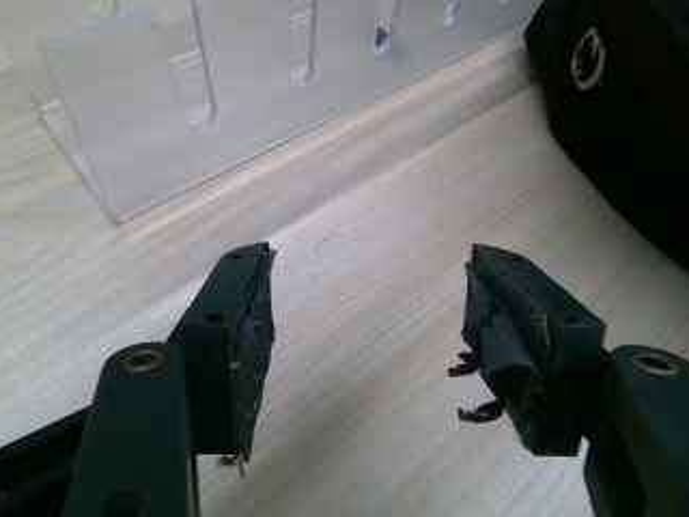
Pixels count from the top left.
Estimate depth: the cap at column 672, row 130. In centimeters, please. about 16.8 centimeters
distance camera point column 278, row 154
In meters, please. about 0.182 meters
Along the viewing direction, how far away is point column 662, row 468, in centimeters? about 5.3 centimeters
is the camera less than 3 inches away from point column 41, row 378 no
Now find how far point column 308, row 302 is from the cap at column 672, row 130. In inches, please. about 5.6 inches
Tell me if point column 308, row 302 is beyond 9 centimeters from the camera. yes
